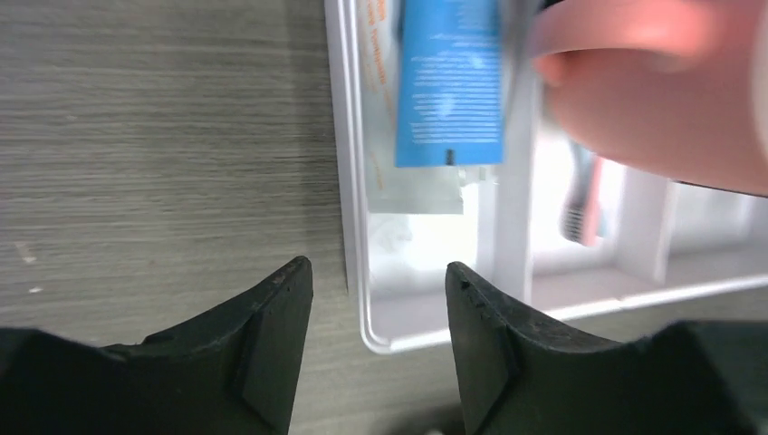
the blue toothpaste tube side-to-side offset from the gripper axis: right 3 centimetres
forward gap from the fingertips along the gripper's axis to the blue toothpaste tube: 5 centimetres
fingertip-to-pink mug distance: 11 centimetres
